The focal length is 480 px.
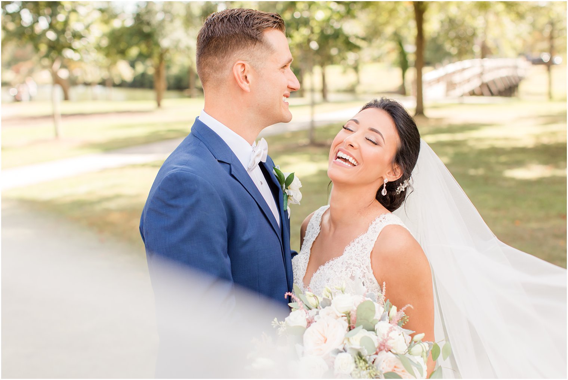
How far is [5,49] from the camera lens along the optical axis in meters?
29.0

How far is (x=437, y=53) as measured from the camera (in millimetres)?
46250

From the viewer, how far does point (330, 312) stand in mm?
2062

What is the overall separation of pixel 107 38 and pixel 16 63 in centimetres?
4038

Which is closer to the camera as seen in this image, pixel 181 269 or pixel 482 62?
pixel 181 269

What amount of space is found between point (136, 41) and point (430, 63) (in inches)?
1345

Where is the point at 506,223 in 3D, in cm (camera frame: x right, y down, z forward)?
(379, 57, 820)

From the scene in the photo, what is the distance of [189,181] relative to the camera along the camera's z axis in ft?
7.00

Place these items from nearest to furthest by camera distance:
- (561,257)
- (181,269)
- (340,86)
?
(181,269)
(561,257)
(340,86)

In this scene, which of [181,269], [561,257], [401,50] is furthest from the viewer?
[401,50]

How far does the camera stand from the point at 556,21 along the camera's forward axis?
1065 inches

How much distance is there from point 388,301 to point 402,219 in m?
1.44

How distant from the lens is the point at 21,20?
1617cm

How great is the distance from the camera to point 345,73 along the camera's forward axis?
161ft

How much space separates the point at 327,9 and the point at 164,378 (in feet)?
37.4

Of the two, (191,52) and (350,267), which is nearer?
(350,267)

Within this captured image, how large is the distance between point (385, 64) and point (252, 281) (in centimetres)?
5964

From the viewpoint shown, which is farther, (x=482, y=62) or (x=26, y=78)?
(x=26, y=78)

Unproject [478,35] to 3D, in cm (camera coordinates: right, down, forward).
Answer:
(1253, -995, 3100)

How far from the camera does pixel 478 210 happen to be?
342 inches

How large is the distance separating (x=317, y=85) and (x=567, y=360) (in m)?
54.8

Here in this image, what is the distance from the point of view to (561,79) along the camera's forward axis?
46.4 m

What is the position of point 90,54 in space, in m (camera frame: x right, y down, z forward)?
(-7.65, -5.35, 19.08)
